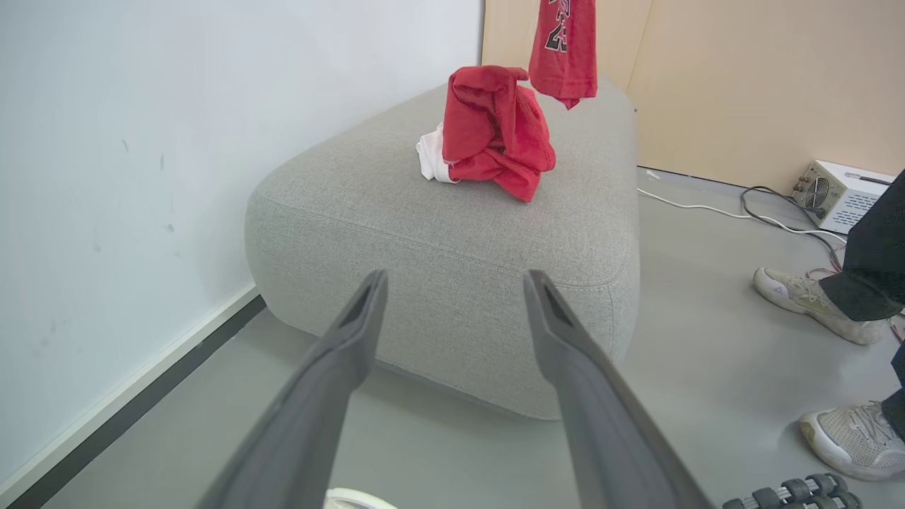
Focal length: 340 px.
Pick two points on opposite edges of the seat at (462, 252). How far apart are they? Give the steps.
True size ~ 53.1 cm
Edges: (246, 253), (639, 252)
Size in pixels = sqrt((639 - 246)**2 + (253 - 252)**2) = 393 px
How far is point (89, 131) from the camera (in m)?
0.37
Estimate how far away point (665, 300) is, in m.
0.78
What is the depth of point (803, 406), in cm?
58.6
